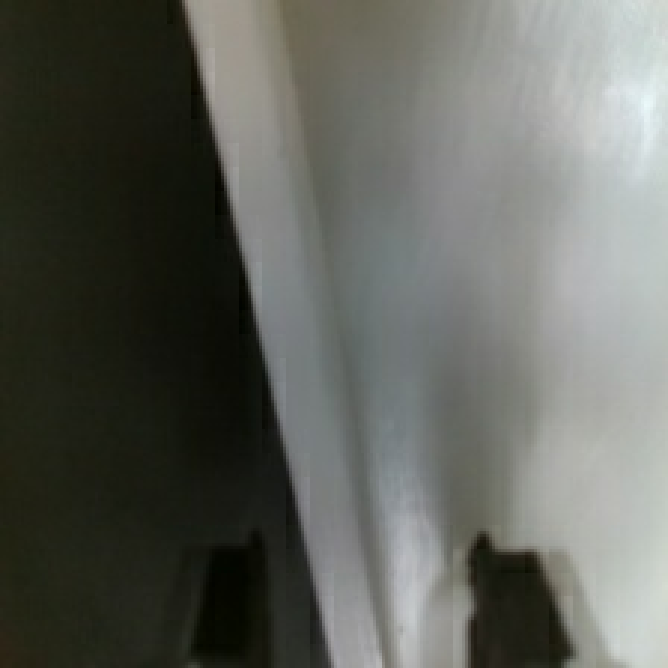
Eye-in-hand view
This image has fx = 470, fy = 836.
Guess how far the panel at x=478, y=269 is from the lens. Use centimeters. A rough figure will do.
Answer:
9 cm or so.
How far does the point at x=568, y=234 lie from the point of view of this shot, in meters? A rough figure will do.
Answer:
Close to 0.08 m.
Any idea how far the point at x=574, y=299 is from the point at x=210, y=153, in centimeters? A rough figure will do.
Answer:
It comes to 7 cm.
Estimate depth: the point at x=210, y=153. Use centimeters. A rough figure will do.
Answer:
It's roughly 7 cm from the lens.
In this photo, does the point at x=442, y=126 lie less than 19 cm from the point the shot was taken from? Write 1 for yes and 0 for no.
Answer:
1
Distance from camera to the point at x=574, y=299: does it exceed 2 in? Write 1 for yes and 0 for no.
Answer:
1
